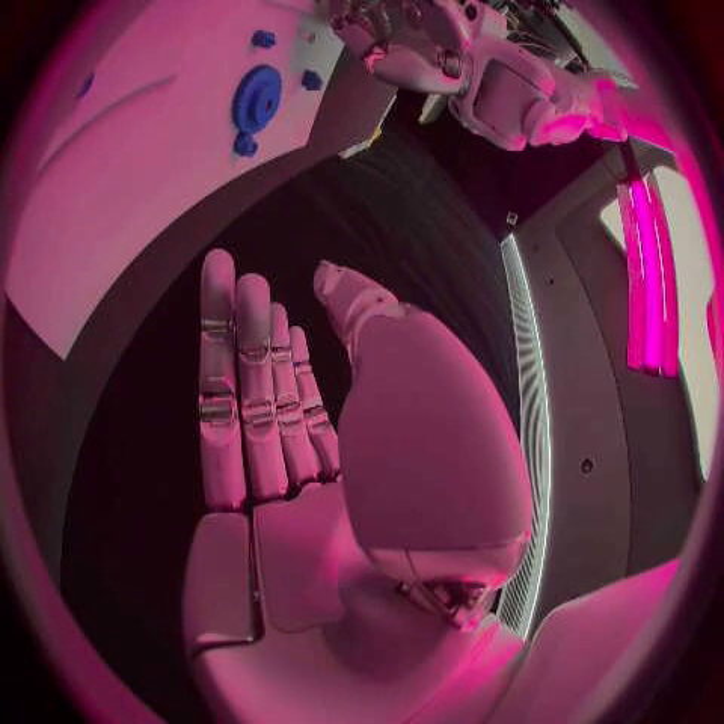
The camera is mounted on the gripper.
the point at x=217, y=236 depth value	22.4 centimetres
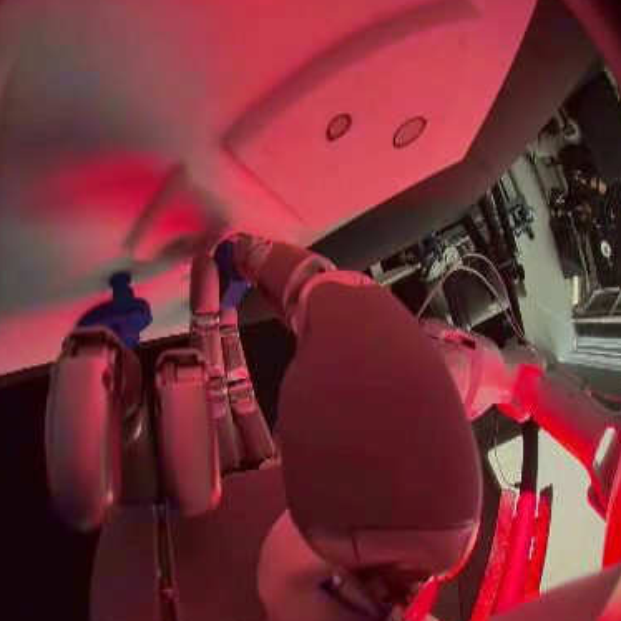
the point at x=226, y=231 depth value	12.5 centimetres
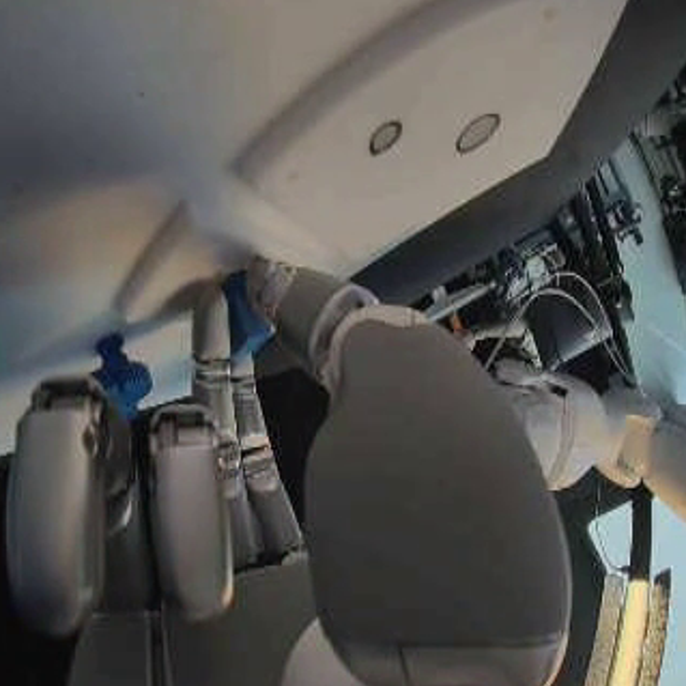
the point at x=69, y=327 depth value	8.1 centimetres
